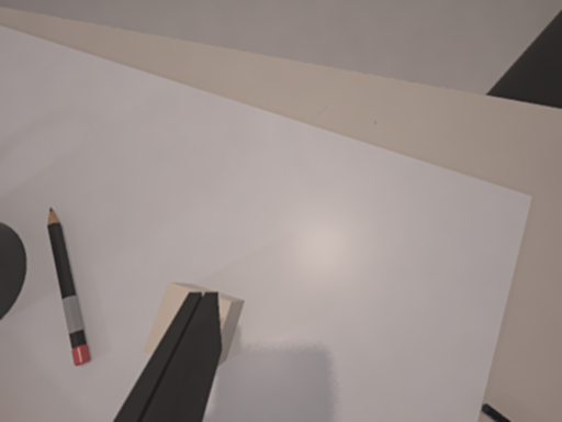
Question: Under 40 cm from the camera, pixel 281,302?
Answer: Yes.

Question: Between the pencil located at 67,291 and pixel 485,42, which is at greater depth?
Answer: pixel 485,42

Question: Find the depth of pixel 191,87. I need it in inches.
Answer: 8.9

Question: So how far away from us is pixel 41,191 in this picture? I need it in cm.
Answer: 21.4

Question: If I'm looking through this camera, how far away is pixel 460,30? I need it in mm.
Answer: 1053

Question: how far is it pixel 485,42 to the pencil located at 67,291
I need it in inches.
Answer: 51.5

